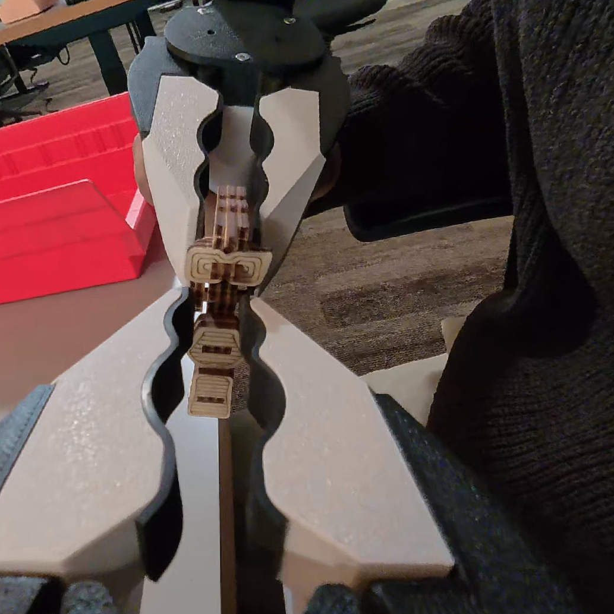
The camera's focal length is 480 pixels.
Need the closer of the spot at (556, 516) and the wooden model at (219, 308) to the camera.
The wooden model at (219, 308)
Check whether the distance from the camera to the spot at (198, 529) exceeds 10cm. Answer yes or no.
Yes
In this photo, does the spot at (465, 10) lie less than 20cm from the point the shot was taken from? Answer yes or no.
No
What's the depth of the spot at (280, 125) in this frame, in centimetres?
19cm
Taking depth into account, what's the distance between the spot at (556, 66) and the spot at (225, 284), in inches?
6in
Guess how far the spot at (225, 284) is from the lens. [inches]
5in
